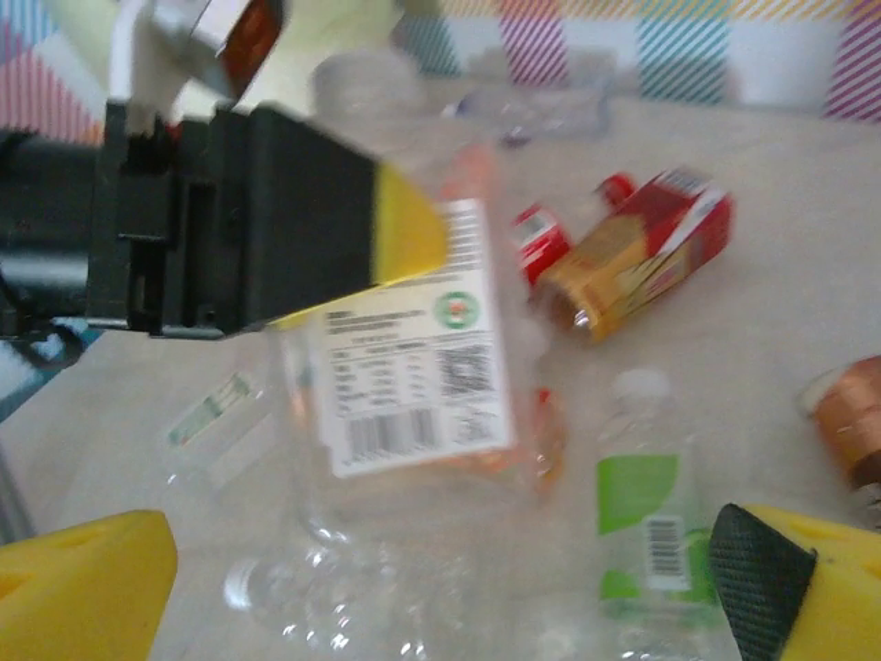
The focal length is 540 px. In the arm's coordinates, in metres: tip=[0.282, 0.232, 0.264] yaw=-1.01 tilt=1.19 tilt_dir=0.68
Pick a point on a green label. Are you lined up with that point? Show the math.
Green label: pixel (640, 496)
Going straight down, the gripper lands: below the image
Error right in the image ≈ 0.047 m
Error up in the image ≈ 0.083 m
Image right, in the arm's axes = (cos(yaw), sin(yaw)) = (cos(-1.01), sin(-1.01)) = (0.532, -0.847)
Image up, in the arm's axes = (-sin(yaw), cos(yaw)) = (0.847, 0.532)
Move = error right × image right + error up × image up = 0.047 × (0.532, -0.847) + 0.083 × (0.847, 0.532) = (0.095, 0.004) m
Target = tip + move = (0.282, 0.232) + (0.095, 0.004) = (0.377, 0.236) m
Length of the move = √(0.095² + 0.004²) = 0.095 m
Lined up (within 0.02 m)? 0.095 ≥ 0.02, so no
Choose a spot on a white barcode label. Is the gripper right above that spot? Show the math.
White barcode label: pixel (413, 344)
Going straight down, the gripper lands: below the image
Error right in the image ≈ -0.021 m
Error up in the image ≈ 0.079 m
Image right, in the arm's axes = (cos(yaw), sin(yaw)) = (cos(-1.01), sin(-1.01)) = (0.532, -0.847)
Image up, in the arm's axes = (-sin(yaw), cos(yaw)) = (0.847, 0.532)
Move = error right × image right + error up × image up = -0.021 × (0.532, -0.847) + 0.079 × (0.847, 0.532) = (0.056, 0.060) m
Target = tip + move = (0.282, 0.232) + (0.056, 0.060) = (0.338, 0.292) m
Length of the move = √(0.056² + 0.060²) = 0.082 m
Lined up (within 0.02 m)? 0.082 ≥ 0.02, so no
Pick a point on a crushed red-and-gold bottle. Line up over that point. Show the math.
Crushed red-and-gold bottle: pixel (640, 255)
Going straight down, the gripper lands: below the image
Error right in the image ≈ 0.087 m
Error up in the image ≈ 0.248 m
Image right, in the arm's axes = (cos(yaw), sin(yaw)) = (cos(-1.01), sin(-1.01)) = (0.532, -0.847)
Image up, in the arm's axes = (-sin(yaw), cos(yaw)) = (0.847, 0.532)
Move = error right × image right + error up × image up = 0.087 × (0.532, -0.847) + 0.248 × (0.847, 0.532) = (0.256, 0.058) m
Target = tip + move = (0.282, 0.232) + (0.256, 0.058) = (0.538, 0.290) m
Length of the move = √(0.256² + 0.058²) = 0.262 m
Lined up before the move (within 0.02 m)? 0.262 ≥ 0.02, so no
